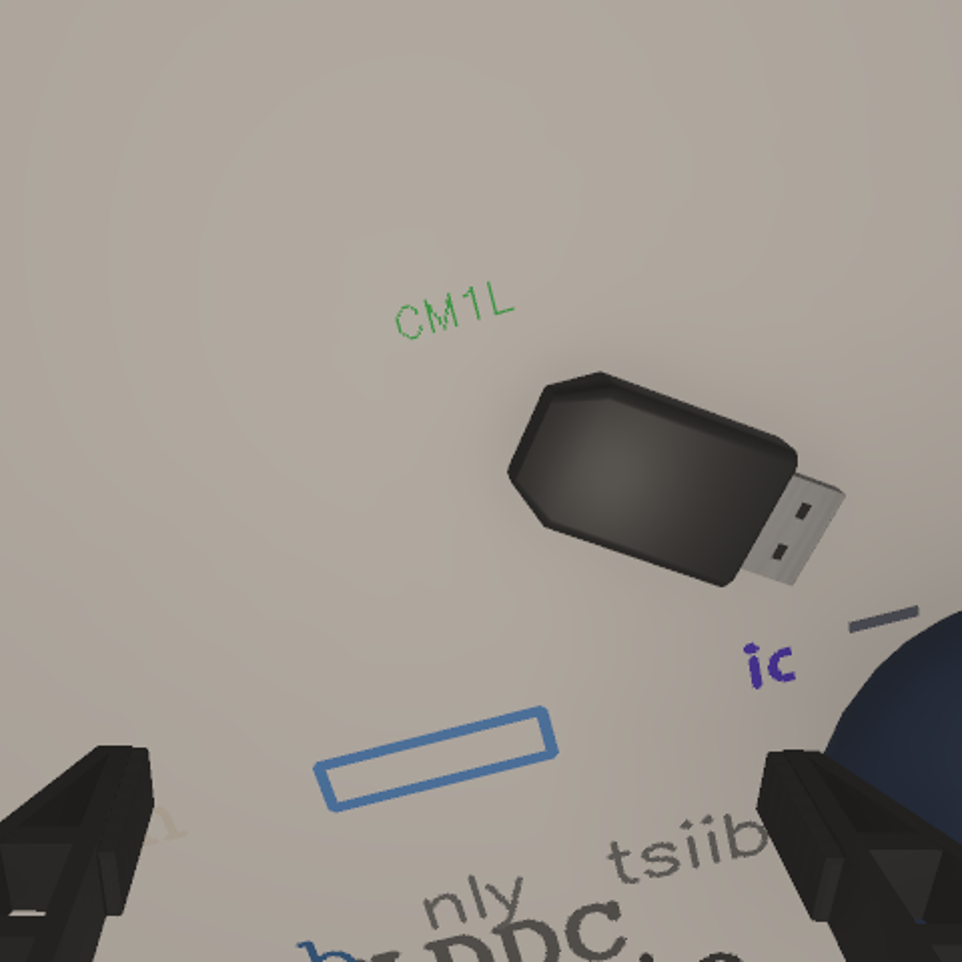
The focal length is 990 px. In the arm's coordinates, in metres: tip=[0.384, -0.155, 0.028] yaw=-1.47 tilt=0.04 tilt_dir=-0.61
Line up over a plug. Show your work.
Plug: pixel (668, 482)
Where the gripper would land: (431, 630)
Error right in the image ≈ 0.028 m
Error up in the image ≈ 0.026 m
Image right, in the arm's axes = (cos(yaw), sin(yaw)) = (cos(-1.47), sin(-1.47)) = (0.101, -0.995)
Image up, in the arm's axes = (-sin(yaw), cos(yaw)) = (0.995, 0.101)
Move = error right · image right + error up · image up = 0.028 · (0.101, -0.995) + 0.026 · (0.995, 0.101) = (0.029, -0.025) m
Target = tip + move = (0.384, -0.155) + (0.029, -0.025) = (0.413, -0.180) m
Length of the move = √(0.029² + (-0.025)²) = 0.038 m
Lined up before the move (within 0.02 m)? 0.038 ≥ 0.02, so no
